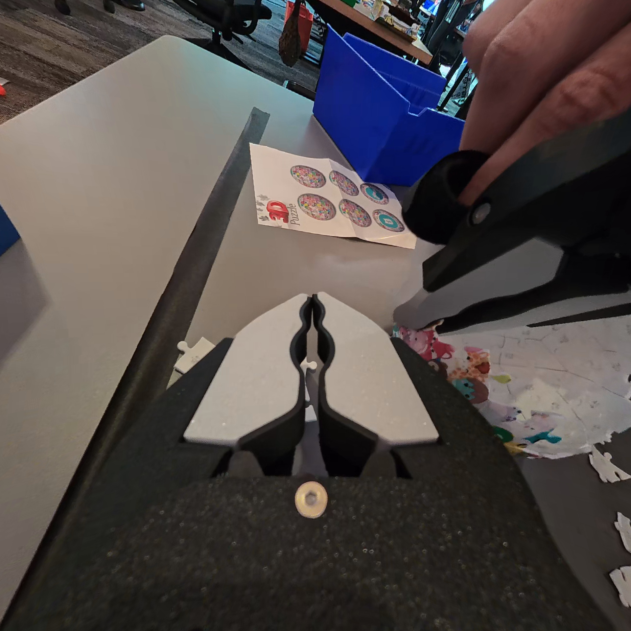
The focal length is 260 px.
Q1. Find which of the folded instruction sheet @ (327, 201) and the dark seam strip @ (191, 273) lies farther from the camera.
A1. the folded instruction sheet

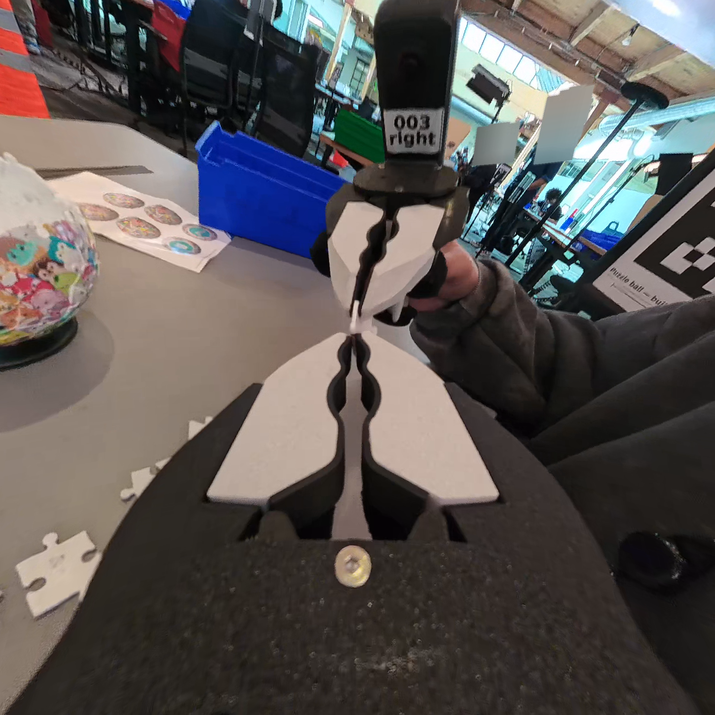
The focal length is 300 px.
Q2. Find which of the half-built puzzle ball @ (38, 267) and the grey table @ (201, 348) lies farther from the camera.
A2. the grey table

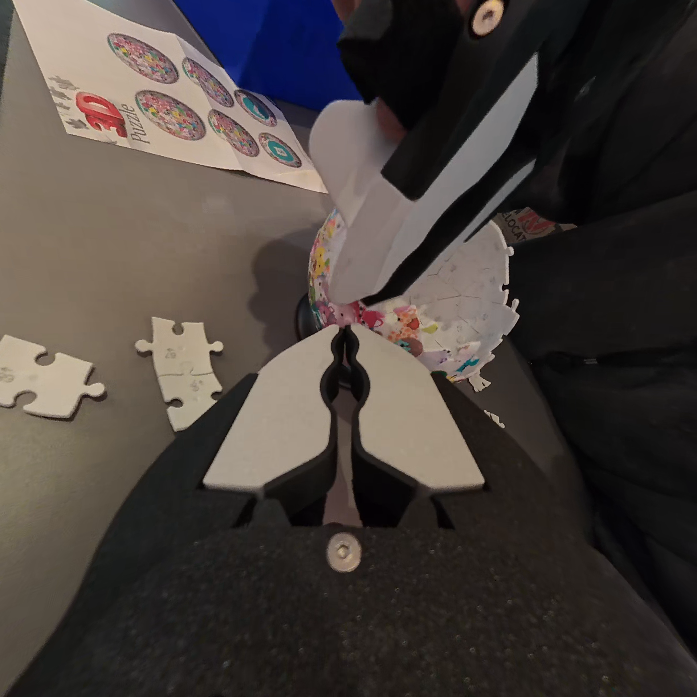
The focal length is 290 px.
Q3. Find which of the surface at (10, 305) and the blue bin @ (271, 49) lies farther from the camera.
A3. the blue bin @ (271, 49)

